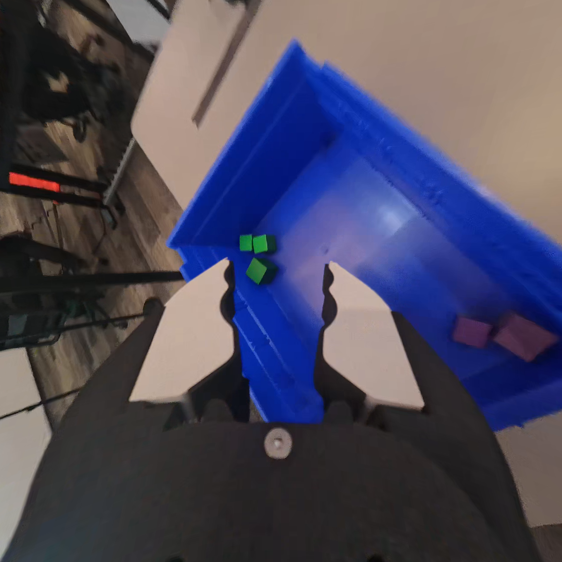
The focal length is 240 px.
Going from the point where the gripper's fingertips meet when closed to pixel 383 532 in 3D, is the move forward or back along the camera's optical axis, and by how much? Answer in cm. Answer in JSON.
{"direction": "back", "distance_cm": 10.5}

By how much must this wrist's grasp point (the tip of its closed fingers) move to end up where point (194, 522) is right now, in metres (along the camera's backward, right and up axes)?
(0.104, -0.014, -0.050)

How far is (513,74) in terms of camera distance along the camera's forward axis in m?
0.183

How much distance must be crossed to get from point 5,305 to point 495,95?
2.320 metres

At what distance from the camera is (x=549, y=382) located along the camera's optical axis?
14.7 cm

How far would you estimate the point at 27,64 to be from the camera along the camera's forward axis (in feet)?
3.432

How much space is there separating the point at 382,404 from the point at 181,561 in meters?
0.050

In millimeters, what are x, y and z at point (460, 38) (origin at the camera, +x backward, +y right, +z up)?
(-198, 151, 204)

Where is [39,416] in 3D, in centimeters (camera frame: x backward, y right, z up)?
(-326.1, -334.2, -187.7)

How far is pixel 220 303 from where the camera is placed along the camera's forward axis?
0.092m

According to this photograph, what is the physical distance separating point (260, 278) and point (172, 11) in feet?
7.036

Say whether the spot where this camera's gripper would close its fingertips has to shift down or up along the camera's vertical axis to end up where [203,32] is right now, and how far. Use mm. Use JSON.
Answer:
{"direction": "up", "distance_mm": 359}

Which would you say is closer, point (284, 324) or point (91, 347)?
point (284, 324)

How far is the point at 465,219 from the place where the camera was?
151mm

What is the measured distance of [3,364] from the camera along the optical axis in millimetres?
3361

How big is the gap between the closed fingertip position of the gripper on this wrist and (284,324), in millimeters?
156

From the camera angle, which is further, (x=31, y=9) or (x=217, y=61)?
(x=31, y=9)

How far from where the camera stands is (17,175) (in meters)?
2.223

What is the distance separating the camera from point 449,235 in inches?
7.81

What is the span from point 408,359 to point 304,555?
0.178ft

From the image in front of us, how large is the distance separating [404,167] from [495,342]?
0.161m

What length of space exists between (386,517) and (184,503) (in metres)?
0.035

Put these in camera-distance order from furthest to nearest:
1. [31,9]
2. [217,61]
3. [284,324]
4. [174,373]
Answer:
[31,9], [217,61], [284,324], [174,373]

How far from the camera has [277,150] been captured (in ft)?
0.763

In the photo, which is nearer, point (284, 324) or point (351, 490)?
point (351, 490)

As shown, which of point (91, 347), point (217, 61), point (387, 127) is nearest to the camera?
point (387, 127)

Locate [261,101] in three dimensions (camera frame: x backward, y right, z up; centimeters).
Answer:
(-18.7, -1.5, 14.2)
